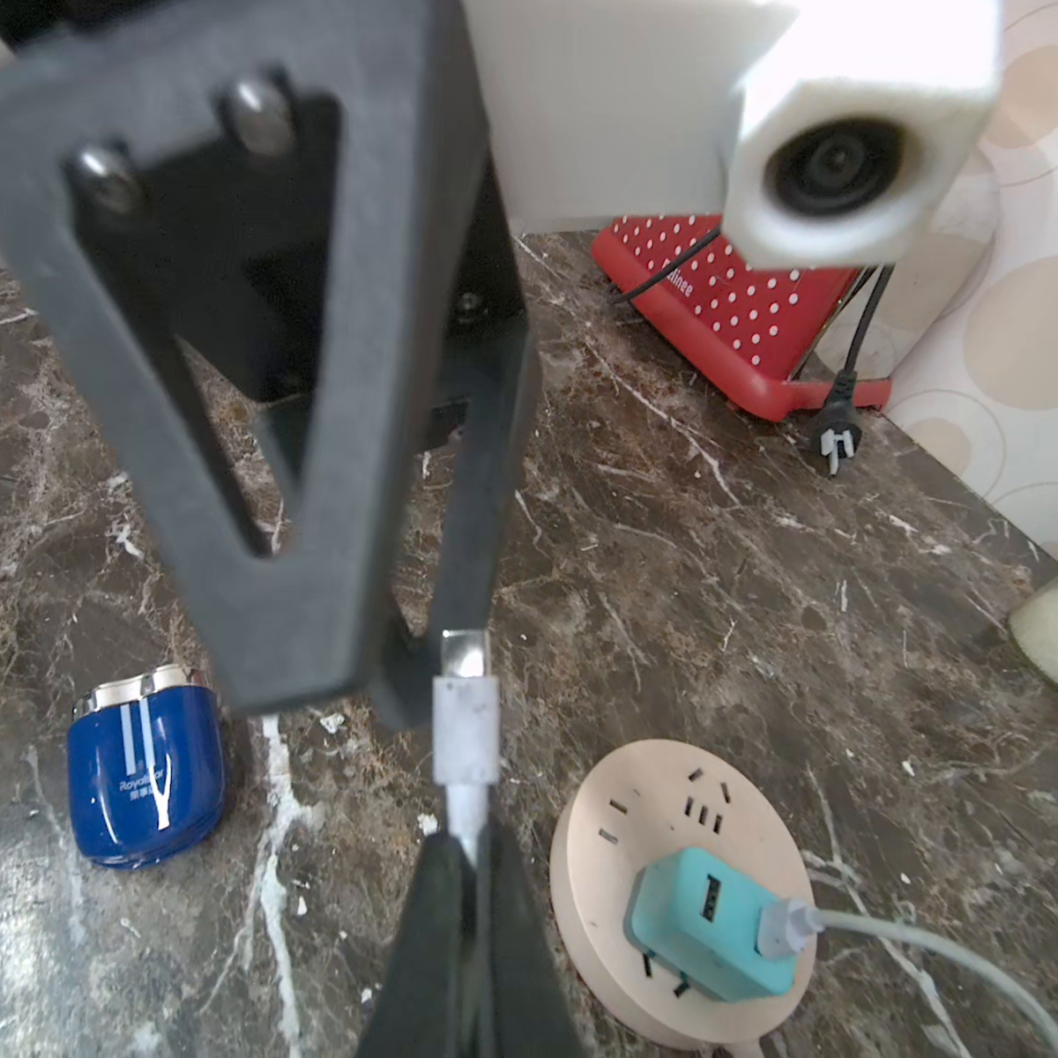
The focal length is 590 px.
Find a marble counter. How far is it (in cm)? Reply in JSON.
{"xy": [723, 595], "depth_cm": 36.7}
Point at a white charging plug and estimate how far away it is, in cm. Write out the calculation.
Pixel: (464, 725)
Endpoints: (433, 746), (499, 745)
Span in the image = √((499 - 433)² + (746 - 745)²) = 66 px
Physical span ≈ 1.0 cm
Distance = focal length · physical span / span in the image = 590 · 1.0 / 66 = 8.9 cm
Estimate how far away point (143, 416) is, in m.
0.071
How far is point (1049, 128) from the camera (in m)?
0.423
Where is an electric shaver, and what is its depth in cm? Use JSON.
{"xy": [147, 778], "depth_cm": 22.8}
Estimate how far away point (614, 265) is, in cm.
57.4
